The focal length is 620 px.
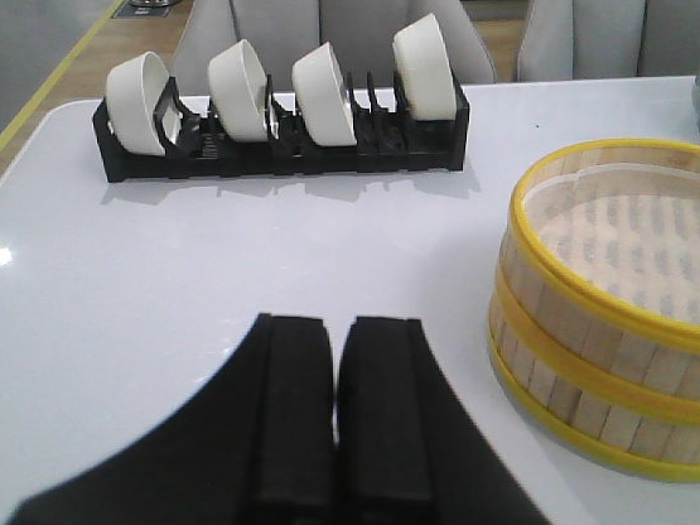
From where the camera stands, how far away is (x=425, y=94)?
649mm

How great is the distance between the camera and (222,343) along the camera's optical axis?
0.501 meters

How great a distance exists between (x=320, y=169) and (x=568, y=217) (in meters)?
0.306

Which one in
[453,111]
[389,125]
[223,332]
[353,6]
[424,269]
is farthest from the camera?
[353,6]

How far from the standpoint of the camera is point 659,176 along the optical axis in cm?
49.6

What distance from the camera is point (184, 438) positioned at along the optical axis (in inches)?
3.13

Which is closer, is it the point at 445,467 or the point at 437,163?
the point at 445,467

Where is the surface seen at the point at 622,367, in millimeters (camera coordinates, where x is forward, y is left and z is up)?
(370, -158, -61)

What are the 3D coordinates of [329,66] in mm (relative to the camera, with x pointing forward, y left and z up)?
(642, 21, 207)

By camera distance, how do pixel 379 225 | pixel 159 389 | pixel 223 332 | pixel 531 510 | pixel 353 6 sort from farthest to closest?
pixel 353 6
pixel 379 225
pixel 223 332
pixel 159 389
pixel 531 510

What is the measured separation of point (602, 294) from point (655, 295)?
77 mm

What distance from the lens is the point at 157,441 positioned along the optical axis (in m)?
0.078

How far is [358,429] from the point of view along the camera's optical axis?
3.44 inches

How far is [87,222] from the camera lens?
63.0cm

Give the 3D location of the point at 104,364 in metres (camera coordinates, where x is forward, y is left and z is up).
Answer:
(0.487, 0.192, -0.079)

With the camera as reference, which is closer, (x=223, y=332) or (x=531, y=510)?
(x=531, y=510)

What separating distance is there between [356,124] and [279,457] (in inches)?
26.78

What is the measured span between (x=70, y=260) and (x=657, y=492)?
0.511 metres

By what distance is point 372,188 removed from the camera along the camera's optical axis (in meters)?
0.677

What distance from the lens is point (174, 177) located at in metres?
0.690

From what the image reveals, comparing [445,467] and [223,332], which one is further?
[223,332]

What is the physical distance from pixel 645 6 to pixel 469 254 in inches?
27.36

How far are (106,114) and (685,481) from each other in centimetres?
61.2
